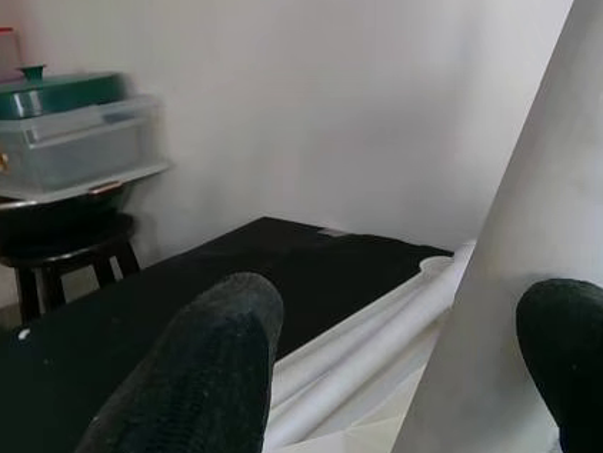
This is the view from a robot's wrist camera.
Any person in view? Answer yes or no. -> no
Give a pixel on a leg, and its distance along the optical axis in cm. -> 577,165, 9.4cm
